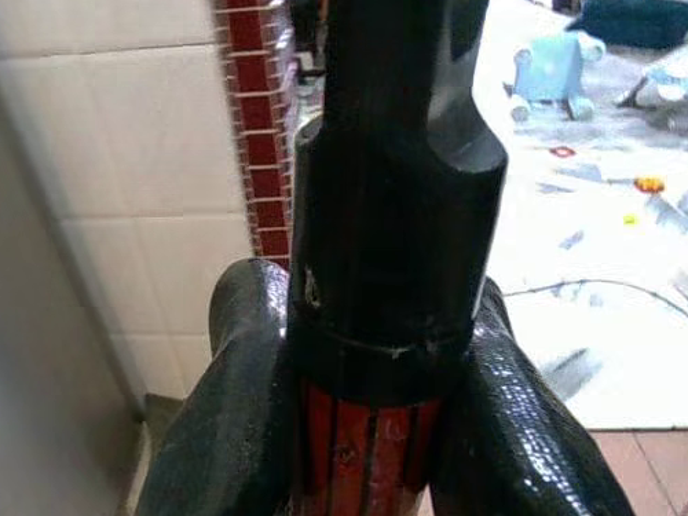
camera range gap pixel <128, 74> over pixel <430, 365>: 25 inches
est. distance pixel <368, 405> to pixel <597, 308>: 54 inches
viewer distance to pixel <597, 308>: 51 inches
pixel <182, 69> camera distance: 27 inches
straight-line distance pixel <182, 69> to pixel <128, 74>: 3 inches
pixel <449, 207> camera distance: 2 inches
